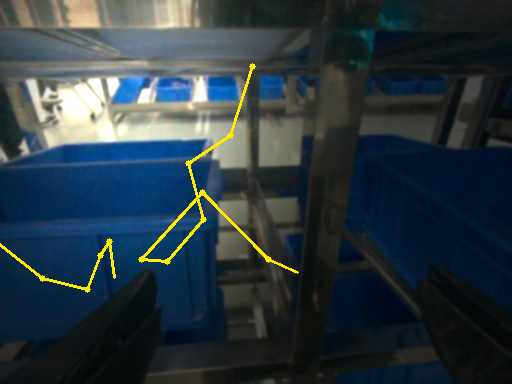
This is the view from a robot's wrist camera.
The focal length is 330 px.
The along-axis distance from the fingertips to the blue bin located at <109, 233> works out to 22.1 centimeters.
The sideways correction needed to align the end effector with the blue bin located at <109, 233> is 18.1 centimeters to the left.
